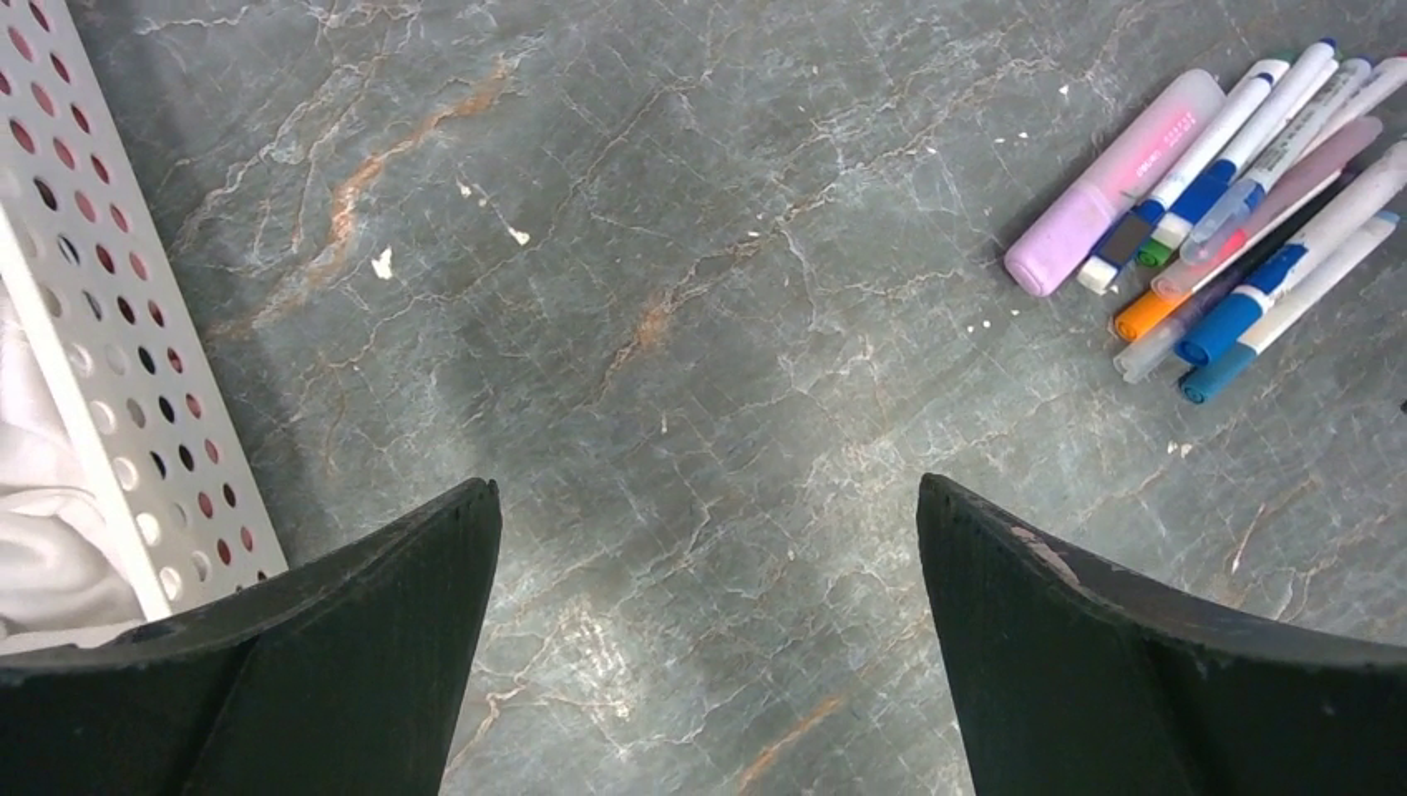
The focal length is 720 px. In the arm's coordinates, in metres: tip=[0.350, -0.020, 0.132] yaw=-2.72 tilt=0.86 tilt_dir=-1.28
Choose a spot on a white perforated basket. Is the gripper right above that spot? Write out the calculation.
White perforated basket: pixel (116, 332)
Spot straight below the gripper: (662, 440)
Error right in the image ≈ -0.151 m
Error up in the image ≈ 0.038 m
Image right, in the arm's axes = (cos(yaw), sin(yaw)) = (cos(-2.72), sin(-2.72)) = (-0.912, -0.409)
Image up, in the arm's axes = (-sin(yaw), cos(yaw)) = (0.409, -0.912)
Move = error right × image right + error up × image up = -0.151 × (-0.912, -0.409) + 0.038 × (0.409, -0.912) = (0.153, 0.027) m
Target = tip + move = (0.350, -0.020) + (0.153, 0.027) = (0.503, 0.007) m
Distance to move = √(0.153² + 0.027²) = 0.155 m
Lined up (within 0.02 m)? 0.155 ≥ 0.02, so no
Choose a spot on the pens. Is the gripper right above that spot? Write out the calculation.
Pens: pixel (1236, 216)
Spot straight below the gripper: (662, 440)
Error right in the image ≈ 0.223 m
Error up in the image ≈ 0.084 m
Image right, in the arm's axes = (cos(yaw), sin(yaw)) = (cos(-2.72), sin(-2.72)) = (-0.912, -0.409)
Image up, in the arm's axes = (-sin(yaw), cos(yaw)) = (0.409, -0.912)
Move = error right × image right + error up × image up = 0.223 × (-0.912, -0.409) + 0.084 × (0.409, -0.912) = (-0.169, -0.168) m
Target = tip + move = (0.350, -0.020) + (-0.169, -0.168) = (0.181, -0.188) m
Distance to move = √((-0.169)² + (-0.168)²) = 0.238 m
Lined up (within 0.02 m)? 0.238 ≥ 0.02, so no
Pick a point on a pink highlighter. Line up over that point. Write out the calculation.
Pink highlighter: pixel (1112, 183)
Spot straight below the gripper: (662, 440)
Error right in the image ≈ 0.175 m
Error up in the image ≈ 0.098 m
Image right, in the arm's axes = (cos(yaw), sin(yaw)) = (cos(-2.72), sin(-2.72)) = (-0.912, -0.409)
Image up, in the arm's axes = (-sin(yaw), cos(yaw)) = (0.409, -0.912)
Move = error right × image right + error up × image up = 0.175 × (-0.912, -0.409) + 0.098 × (0.409, -0.912) = (-0.120, -0.161) m
Target = tip + move = (0.350, -0.020) + (-0.120, -0.161) = (0.230, -0.181) m
Distance to move = √((-0.120)² + (-0.161)²) = 0.201 m
Lined up to begin with (within 0.02 m)? 0.201 ≥ 0.02, so no
